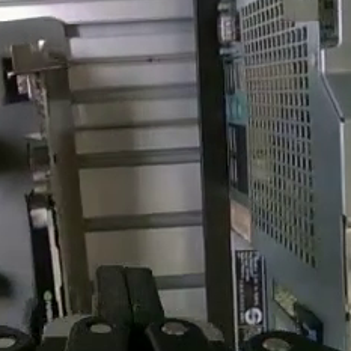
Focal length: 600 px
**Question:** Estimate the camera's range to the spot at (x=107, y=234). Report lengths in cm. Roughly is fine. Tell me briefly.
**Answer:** The spot at (x=107, y=234) lies at roughly 37 cm from the camera.

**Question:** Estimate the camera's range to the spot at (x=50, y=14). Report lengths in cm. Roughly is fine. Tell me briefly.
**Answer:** The spot at (x=50, y=14) lies at roughly 35 cm from the camera.

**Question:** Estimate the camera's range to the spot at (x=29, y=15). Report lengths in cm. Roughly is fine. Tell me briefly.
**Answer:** The spot at (x=29, y=15) lies at roughly 35 cm from the camera.

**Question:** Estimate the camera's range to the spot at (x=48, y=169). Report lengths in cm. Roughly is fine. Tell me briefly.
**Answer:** The spot at (x=48, y=169) lies at roughly 28 cm from the camera.

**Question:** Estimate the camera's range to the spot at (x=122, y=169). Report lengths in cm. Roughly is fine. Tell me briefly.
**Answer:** The spot at (x=122, y=169) lies at roughly 37 cm from the camera.

